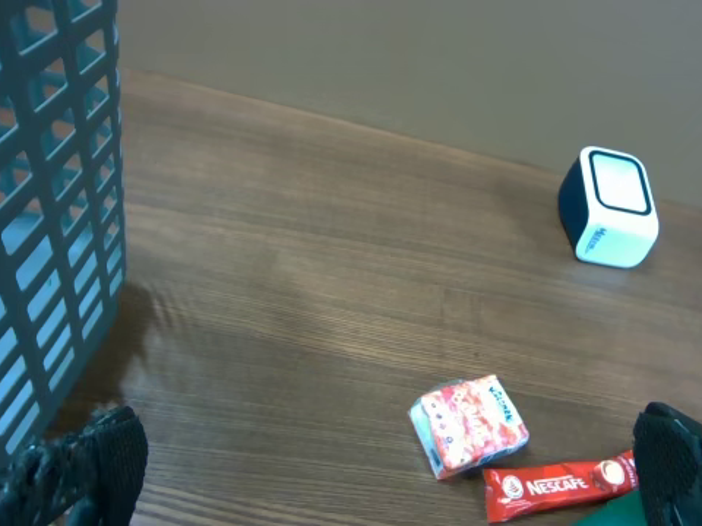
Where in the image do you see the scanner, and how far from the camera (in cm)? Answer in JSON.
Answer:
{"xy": [610, 209], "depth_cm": 49.8}

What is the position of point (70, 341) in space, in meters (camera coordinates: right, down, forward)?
(-0.160, 0.045, 0.285)

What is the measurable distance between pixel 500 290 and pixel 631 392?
149 mm

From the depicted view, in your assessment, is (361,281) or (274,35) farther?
(274,35)

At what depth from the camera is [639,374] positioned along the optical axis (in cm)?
42.1

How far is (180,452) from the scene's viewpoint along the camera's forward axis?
312 mm

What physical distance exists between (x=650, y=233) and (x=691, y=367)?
0.148 meters

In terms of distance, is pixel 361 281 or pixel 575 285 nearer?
pixel 361 281

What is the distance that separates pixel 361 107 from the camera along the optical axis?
64.3cm

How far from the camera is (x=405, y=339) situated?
0.407m

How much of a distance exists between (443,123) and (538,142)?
13.6 centimetres

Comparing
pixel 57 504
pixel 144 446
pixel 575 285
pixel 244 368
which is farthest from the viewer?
pixel 575 285

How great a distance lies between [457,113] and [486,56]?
0.081 metres

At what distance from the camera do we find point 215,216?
1.551 ft

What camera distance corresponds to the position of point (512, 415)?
33.6 cm

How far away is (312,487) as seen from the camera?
12.16 inches

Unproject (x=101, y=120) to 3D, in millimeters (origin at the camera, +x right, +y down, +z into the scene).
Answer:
(-128, -73, 254)

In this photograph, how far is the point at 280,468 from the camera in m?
0.314
